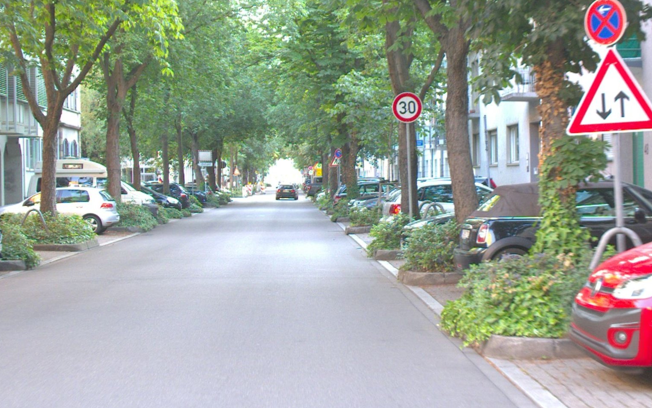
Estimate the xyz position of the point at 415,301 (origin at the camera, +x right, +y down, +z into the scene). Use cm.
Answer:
(112, 121, 1840)

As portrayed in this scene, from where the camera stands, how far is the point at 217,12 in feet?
151

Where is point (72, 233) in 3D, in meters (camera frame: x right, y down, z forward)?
(-5.96, 0.70, 34.45)

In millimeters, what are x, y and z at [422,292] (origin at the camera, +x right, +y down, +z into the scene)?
(1314, 1194, 20053)

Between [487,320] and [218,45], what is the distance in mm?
36139

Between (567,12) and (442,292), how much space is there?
7.28m

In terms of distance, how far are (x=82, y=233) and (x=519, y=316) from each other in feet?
76.3

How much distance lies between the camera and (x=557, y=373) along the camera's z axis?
38.1 feet

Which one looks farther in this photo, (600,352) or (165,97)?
(165,97)

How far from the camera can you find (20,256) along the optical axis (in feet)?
88.2

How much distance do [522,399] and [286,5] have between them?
40551mm

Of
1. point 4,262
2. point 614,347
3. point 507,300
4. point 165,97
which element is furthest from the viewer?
point 165,97

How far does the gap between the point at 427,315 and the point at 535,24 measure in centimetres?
410

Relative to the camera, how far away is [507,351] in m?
12.4

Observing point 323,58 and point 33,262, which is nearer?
point 33,262

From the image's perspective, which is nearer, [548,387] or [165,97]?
[548,387]

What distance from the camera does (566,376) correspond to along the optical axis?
1125cm

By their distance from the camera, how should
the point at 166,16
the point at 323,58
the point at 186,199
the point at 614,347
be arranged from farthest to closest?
1. the point at 186,199
2. the point at 323,58
3. the point at 166,16
4. the point at 614,347

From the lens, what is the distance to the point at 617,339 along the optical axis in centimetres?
1017

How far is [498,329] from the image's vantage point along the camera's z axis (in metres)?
12.5

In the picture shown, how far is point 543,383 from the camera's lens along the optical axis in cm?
1102

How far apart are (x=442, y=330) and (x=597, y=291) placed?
3.95 m

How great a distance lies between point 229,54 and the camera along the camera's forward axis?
58634mm
